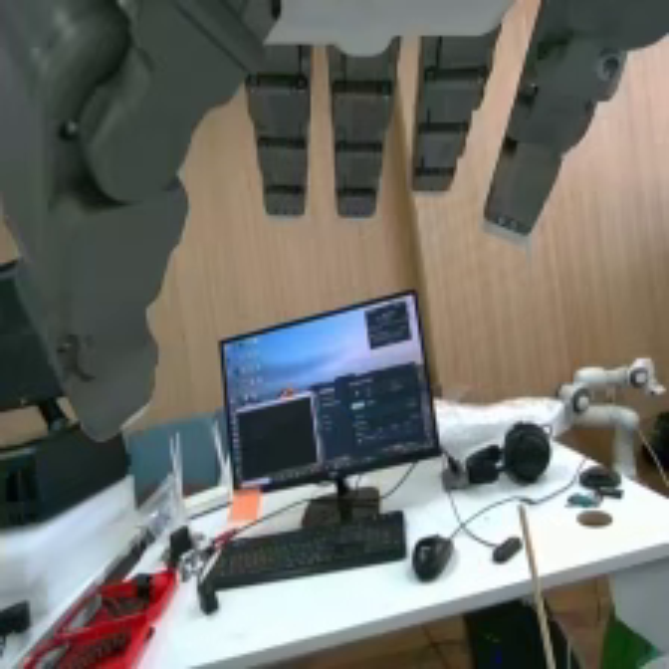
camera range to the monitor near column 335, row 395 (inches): 41
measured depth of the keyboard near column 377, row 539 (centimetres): 86
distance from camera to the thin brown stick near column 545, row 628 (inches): 13
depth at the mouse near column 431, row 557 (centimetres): 73
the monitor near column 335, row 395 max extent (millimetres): 517
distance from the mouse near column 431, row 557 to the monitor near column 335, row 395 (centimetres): 40
